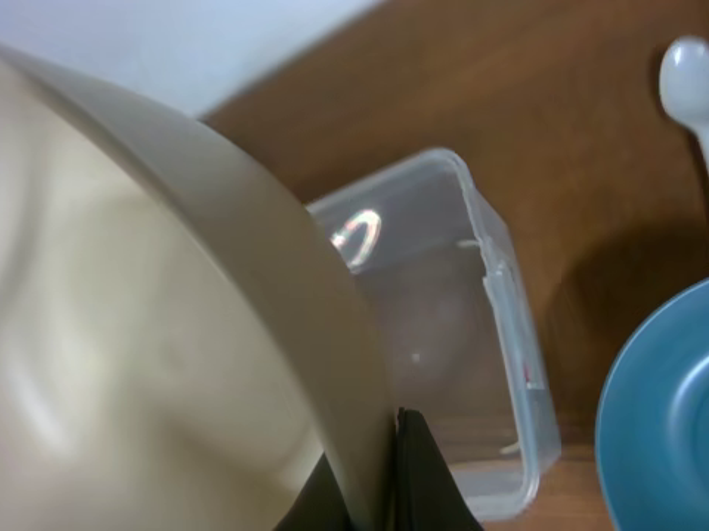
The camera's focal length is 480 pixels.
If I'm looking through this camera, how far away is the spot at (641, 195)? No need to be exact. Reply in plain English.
283 mm, roughly.
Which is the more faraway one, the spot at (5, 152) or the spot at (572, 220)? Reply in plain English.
Farther: the spot at (572, 220)
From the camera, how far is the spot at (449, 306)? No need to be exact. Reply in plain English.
Somewhere near 343 mm.
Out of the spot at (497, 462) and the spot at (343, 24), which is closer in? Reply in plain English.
That's the spot at (497, 462).
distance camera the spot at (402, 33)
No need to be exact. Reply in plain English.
The depth is 421 mm.
